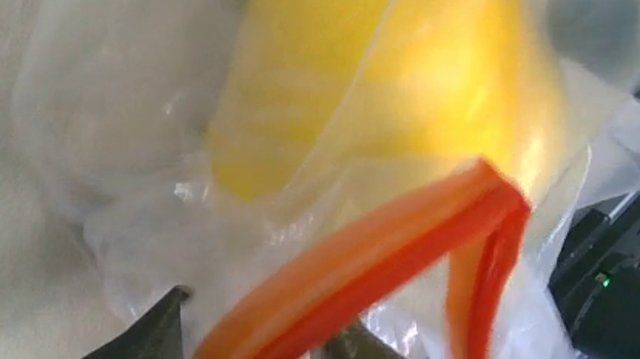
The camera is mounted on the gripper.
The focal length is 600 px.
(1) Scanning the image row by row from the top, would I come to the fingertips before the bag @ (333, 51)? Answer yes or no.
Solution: No.
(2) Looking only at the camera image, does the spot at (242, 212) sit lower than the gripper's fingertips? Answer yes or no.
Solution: No.
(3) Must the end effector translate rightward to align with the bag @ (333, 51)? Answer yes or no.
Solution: Yes
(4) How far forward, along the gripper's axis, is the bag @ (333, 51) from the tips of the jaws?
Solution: Still 0.011 m.
